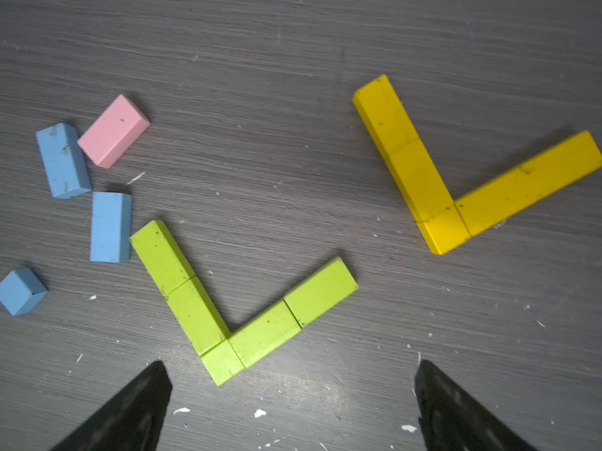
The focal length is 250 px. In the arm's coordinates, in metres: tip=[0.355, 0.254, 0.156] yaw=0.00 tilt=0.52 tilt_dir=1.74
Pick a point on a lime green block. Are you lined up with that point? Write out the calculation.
Lime green block: pixel (329, 285)
Spot straight below the gripper: (312, 297)
Gap right in the image ≈ 0.015 m
Gap up in the image ≈ 0.011 m
Image right, in the arm's axes = (cos(yaw), sin(yaw)) = (cos(0.00), sin(0.00)) = (1.000, 0.000)
Image up, in the arm's axes = (-sin(yaw), cos(yaw)) = (0.000, 1.000)
Move = gap right × image right + gap up × image up = 0.015 × (1.000, 0.000) + 0.011 × (0.000, 1.000) = (0.015, 0.011) m
Goal = tip + move = (0.355, 0.254) + (0.015, 0.011) = (0.370, 0.265) m
Length of the move = √(0.015² + 0.011²) = 0.019 m
Lined up (within 0.02 m)? 0.019 < 0.02, so yes
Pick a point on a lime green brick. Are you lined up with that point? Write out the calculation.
Lime green brick: pixel (274, 327)
Spot straight below the gripper: (312, 297)
Gap right in the image ≈ -0.033 m
Gap up in the image ≈ -0.025 m
Image right, in the arm's axes = (cos(yaw), sin(yaw)) = (cos(0.00), sin(0.00)) = (1.000, 0.000)
Image up, in the arm's axes = (-sin(yaw), cos(yaw)) = (0.000, 1.000)
Move = gap right × image right + gap up × image up = -0.033 × (1.000, 0.000) + (-0.025) × (0.000, 1.000) = (-0.033, -0.025) m
Goal = tip + move = (0.355, 0.254) + (-0.033, -0.025) = (0.322, 0.229) m
Length of the move = √((-0.033)² + (-0.025)²) = 0.041 m
Lined up (within 0.02 m)? 0.041 ≥ 0.02, so no
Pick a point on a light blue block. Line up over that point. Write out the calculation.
Light blue block: pixel (63, 157)
Spot straight below the gripper: (312, 297)
Gap right in the image ≈ -0.234 m
Gap up in the image ≈ 0.117 m
Image right, in the arm's axes = (cos(yaw), sin(yaw)) = (cos(0.00), sin(0.00)) = (1.000, 0.000)
Image up, in the arm's axes = (-sin(yaw), cos(yaw)) = (0.000, 1.000)
Move = gap right × image right + gap up × image up = -0.234 × (1.000, 0.000) + 0.117 × (0.000, 1.000) = (-0.234, 0.117) m
Goal = tip + move = (0.355, 0.254) + (-0.234, 0.117) = (0.121, 0.371) m
Length of the move = √((-0.234)² + 0.117²) = 0.262 m
Lined up before moving (within 0.02 m)? 0.262 ≥ 0.02, so no
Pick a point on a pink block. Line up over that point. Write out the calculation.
Pink block: pixel (121, 123)
Spot straight below the gripper: (312, 297)
Gap right in the image ≈ -0.177 m
Gap up in the image ≈ 0.146 m
Image right, in the arm's axes = (cos(yaw), sin(yaw)) = (cos(0.00), sin(0.00)) = (1.000, 0.000)
Image up, in the arm's axes = (-sin(yaw), cos(yaw)) = (0.000, 1.000)
Move = gap right × image right + gap up × image up = -0.177 × (1.000, 0.000) + 0.146 × (0.000, 1.000) = (-0.177, 0.146) m
Goal = tip + move = (0.355, 0.254) + (-0.177, 0.146) = (0.178, 0.400) m
Length of the move = √((-0.177)² + 0.146²) = 0.229 m
Lined up before moving (within 0.02 m)? 0.229 ≥ 0.02, so no
